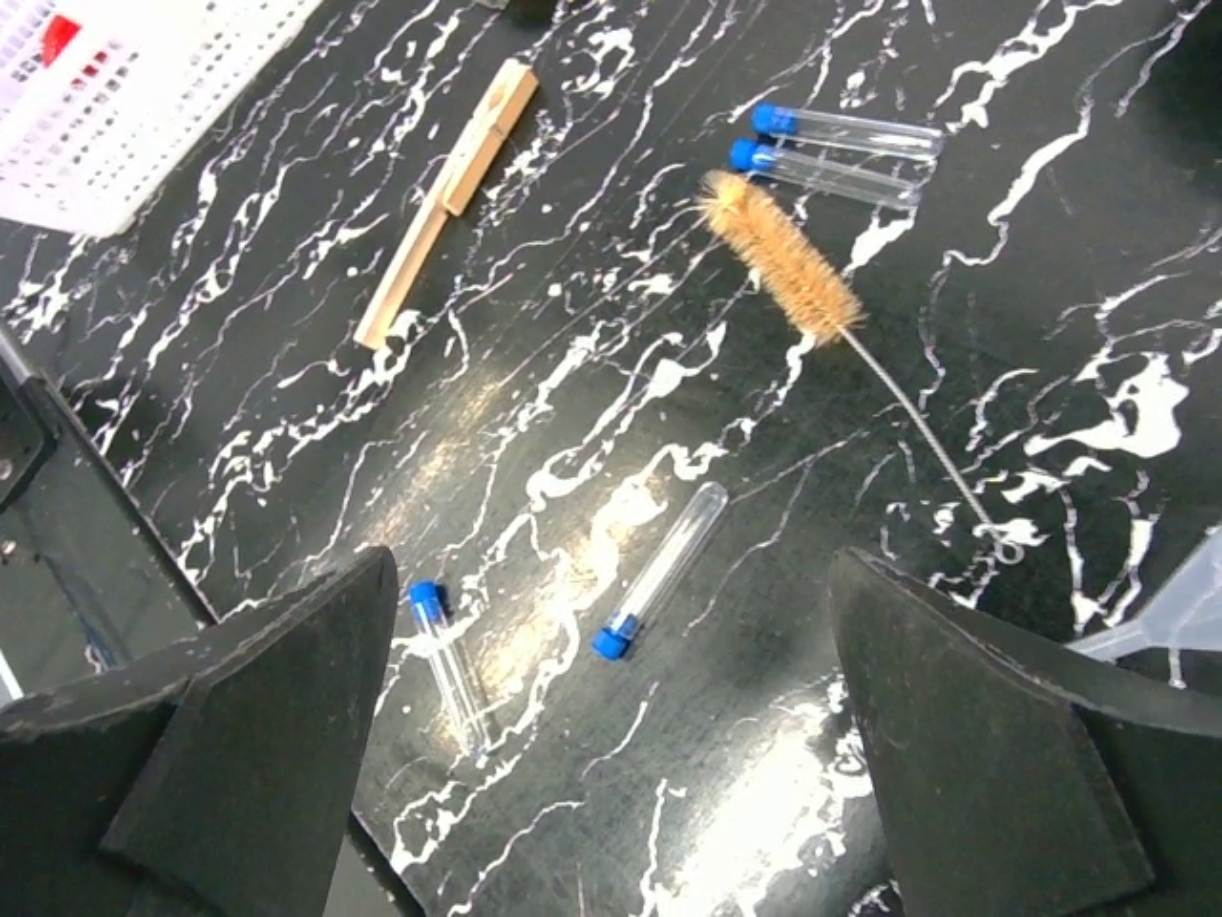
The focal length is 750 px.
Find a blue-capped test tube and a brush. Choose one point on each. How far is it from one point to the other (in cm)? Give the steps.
Blue-capped test tube: at (684, 539), depth ≈ 32.5 cm
Brush: at (739, 211), depth ≈ 33.1 cm
Gap in the image plane ≈ 14.7 cm
Depth gap = 33.1 - 32.5 = 0.6 cm
Distance = sqrt(gap in the image plane^2 + depth gap^2) = sqrt(14.7^2 + 0.6^2) = 14.7 cm
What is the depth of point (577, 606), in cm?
33.8
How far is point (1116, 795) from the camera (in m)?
0.063
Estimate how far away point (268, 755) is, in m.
0.094
